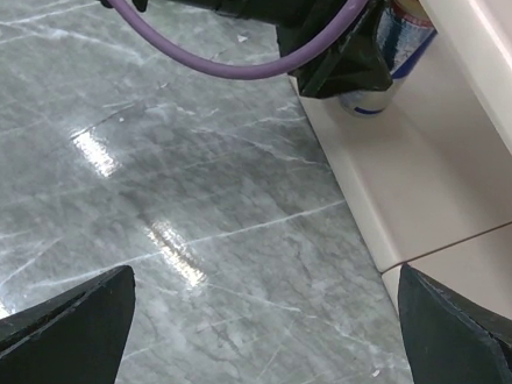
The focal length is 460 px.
### Estimate how much forward motion is left before the fingertips come level with the can at pixel [406, 32]. Report lengths in centimeters.
roughly 24.8 centimeters

### I need to center on the can at pixel [406, 32]. Shift left or right?
right

